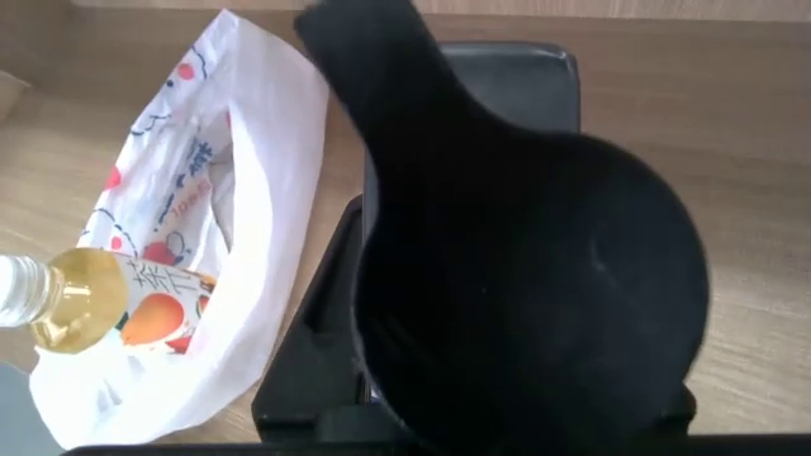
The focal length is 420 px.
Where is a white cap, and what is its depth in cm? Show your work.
Location: (23, 272)
Endpoints: (25, 256), (25, 323)
Size in the image = 323 - 256 = 67 px
Actual size ≈ 3.9 cm
Depth = focal length × actual size / size in the image = 420 × 3.9 / 67 = 24.4 cm
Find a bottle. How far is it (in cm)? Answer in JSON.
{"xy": [99, 291], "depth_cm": 26.4}
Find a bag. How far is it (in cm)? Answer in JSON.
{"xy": [204, 207], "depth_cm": 40.3}
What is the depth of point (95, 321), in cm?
26.3
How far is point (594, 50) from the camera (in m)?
0.35
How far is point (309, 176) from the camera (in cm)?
35.9
